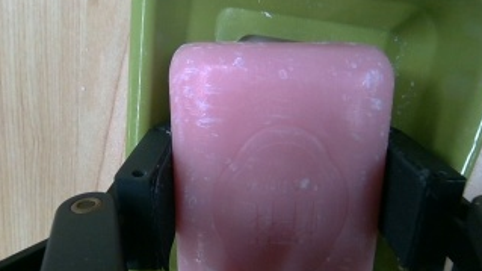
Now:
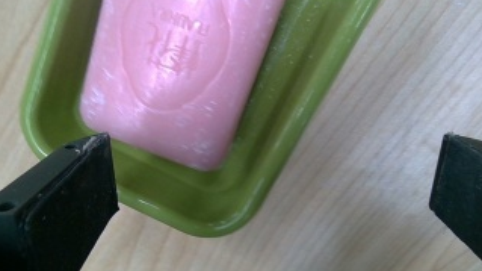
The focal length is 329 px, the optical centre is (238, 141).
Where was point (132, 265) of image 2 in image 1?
out of view
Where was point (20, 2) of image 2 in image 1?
[77, 173]
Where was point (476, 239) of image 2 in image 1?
on the gripper
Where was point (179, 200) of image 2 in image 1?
out of view
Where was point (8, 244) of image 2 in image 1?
on the gripper
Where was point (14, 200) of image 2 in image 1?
on the gripper
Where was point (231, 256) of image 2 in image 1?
out of view
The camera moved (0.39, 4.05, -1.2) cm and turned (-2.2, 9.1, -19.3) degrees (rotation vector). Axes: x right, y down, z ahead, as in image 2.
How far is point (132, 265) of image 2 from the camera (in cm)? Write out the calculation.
Match in image 1: out of view, so can't triangulate
Estimated depth ≈ 17.4 cm
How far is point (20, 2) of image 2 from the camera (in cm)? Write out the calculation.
Match in image 1: (77, 173)
Lens distortion: small
With the camera's turn undone = (77, 173) rotated by (2.2, -9.1, 19.3) degrees = (7, 93)
Parallax in y = 93 - 2 = 91 px
Pixels from centre = 93 - 141 = -48 px
Depth = (focal length * move down - pixels from centre * move ahead) / parallax = (329 * 4.05 - (-48) * (-1.2)) / 91 = (1332.45 - 57.6) / 91 = 1274.85 / 91 = 14.0 cm
